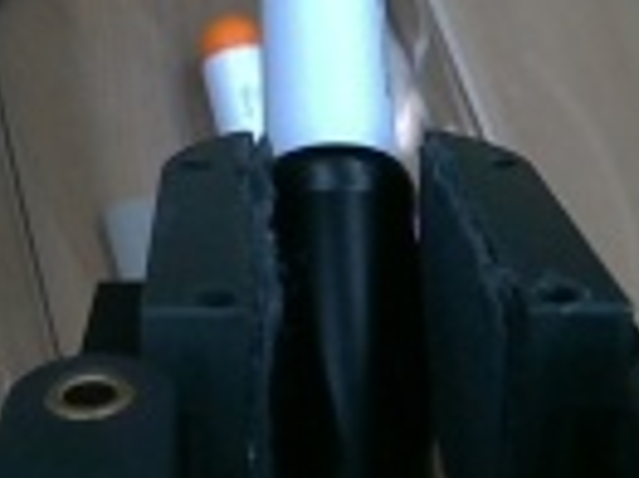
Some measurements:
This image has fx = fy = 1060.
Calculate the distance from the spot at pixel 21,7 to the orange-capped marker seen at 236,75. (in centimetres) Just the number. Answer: 5.4
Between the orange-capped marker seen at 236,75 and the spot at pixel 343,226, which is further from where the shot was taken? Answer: orange-capped marker seen at 236,75
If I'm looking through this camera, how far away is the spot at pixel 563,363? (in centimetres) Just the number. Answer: 7.3
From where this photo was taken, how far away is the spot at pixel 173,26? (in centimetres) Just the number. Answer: 25.0
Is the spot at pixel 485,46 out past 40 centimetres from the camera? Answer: Nope
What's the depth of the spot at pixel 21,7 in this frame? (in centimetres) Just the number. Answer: 24.2
